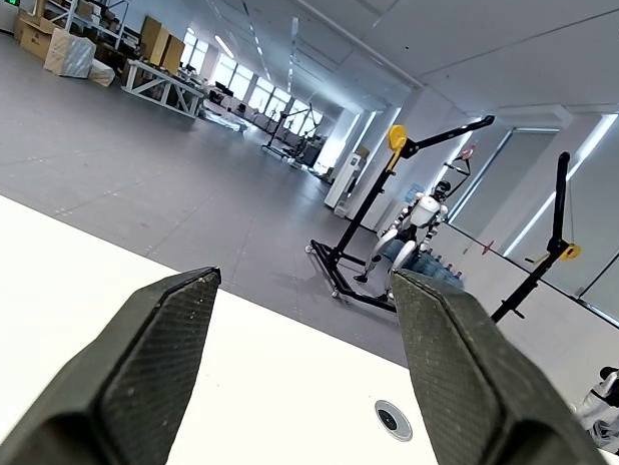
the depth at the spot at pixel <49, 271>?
33.6 cm
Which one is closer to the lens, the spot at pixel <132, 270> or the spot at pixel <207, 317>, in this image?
the spot at pixel <207, 317>
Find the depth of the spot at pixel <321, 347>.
45.9 cm
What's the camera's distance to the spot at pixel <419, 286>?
8.0 cm
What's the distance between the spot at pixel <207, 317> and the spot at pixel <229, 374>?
28.2 cm
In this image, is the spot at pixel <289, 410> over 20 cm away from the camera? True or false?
true
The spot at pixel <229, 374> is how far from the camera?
33.1 cm
